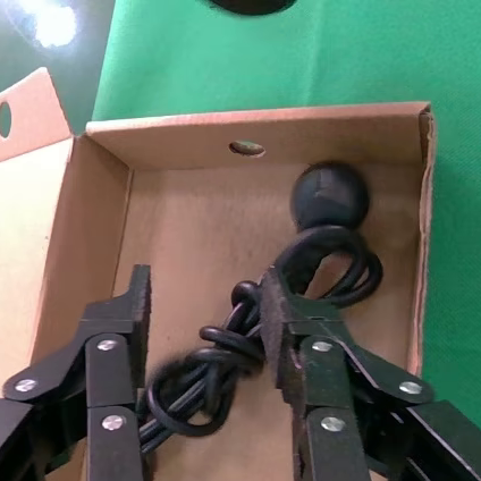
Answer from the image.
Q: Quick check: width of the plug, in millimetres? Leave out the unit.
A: 38
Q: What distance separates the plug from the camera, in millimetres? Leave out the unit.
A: 239
